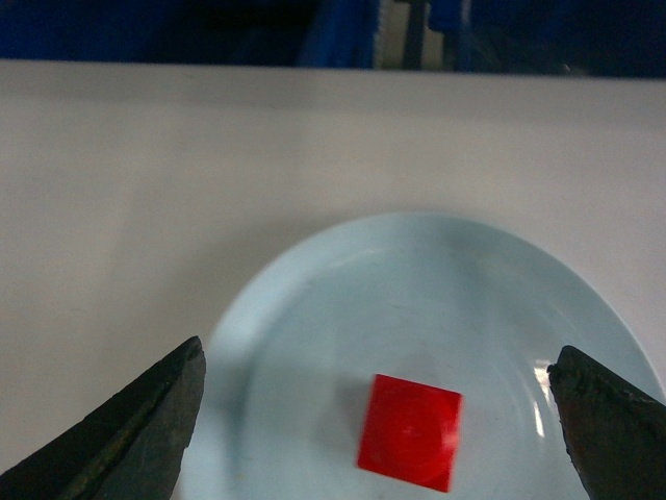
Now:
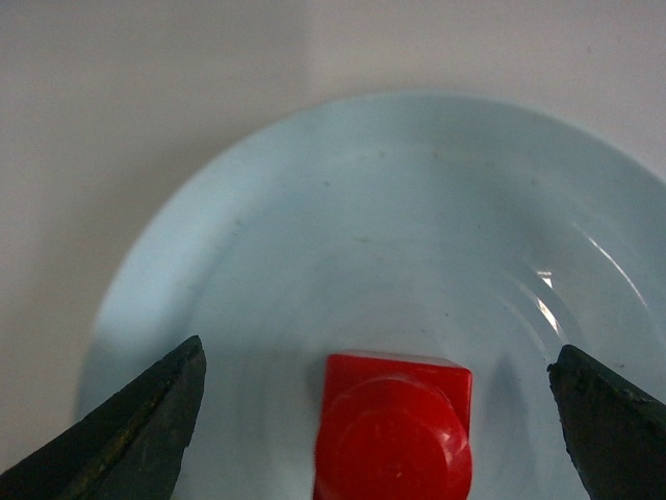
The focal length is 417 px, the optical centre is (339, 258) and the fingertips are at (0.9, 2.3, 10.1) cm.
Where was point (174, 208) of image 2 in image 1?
[271, 268]
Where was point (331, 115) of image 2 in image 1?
[385, 221]
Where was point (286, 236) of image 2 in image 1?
[342, 297]
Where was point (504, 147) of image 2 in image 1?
[499, 256]
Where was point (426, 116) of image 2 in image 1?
[448, 229]
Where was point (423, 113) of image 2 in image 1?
[447, 227]
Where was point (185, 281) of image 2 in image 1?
[268, 319]
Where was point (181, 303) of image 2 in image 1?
[262, 334]
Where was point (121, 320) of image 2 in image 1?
[222, 341]
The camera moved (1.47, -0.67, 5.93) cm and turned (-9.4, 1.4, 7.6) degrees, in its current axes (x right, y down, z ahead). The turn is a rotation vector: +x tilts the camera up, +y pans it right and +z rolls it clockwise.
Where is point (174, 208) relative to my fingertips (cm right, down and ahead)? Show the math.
In image 1: (271, 268)
Lens distortion: small
Without the rotation = (271, 268) rotated by (9.4, -1.4, -7.6) degrees = (257, 209)
Shift in x = 257 - 174 = 83 px
Pixels from centre = 257 - 339 = -82 px
Depth = (focal length × move right - pixels from centre × move ahead) / shift = (417 × 1.47 - (-82) × 5.93) / 83 = (612.99 - (-486.26)) / 83 = 1099.25 / 83 = 13.2 cm
Right of the camera = (x - centre x) × depth / focal length = (174 - 339) × 13.2 / 417 = -5.2 cm
Down from the camera = (y - centre y) × depth / focal length = (208 - 258) × 13.2 / 417 = -1.6 cm
Offset = (right, down, depth) - fingertips = (-5.2, -1.6, 13.2) - (0.9, 2.3, 10.1) = (-6.1, -3.9, 3.1) cm
Between the fingers? no
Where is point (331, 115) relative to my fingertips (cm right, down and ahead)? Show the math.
In image 1: (385, 221)
Lens distortion: small
Without the rotation = (385, 221) rotated by (9.4, -1.4, -7.6) degrees = (366, 145)
Shift in x = 366 - 331 = 35 px
Pixels from centre = 366 - 339 = 27 px
Depth = (focal length × move right - pixels from centre × move ahead) / shift = (417 × 1.47 - 27 × 5.93) / 35 = (612.99 - 160.11) / 35 = 452.88 / 35 = 12.9 cm
Right of the camera = (x - centre x) × depth / focal length = (331 - 339) × 12.9 / 417 = -0.2 cm
Down from the camera = (y - centre y) × depth / focal length = (115 - 258) × 12.9 / 417 = -4.4 cm
Offset = (right, down, depth) - fingertips = (-0.2, -4.4, 12.9) - (0.9, 2.3, 10.1) = (-1.1, -6.7, 2.8) cm
Between the fingers? no
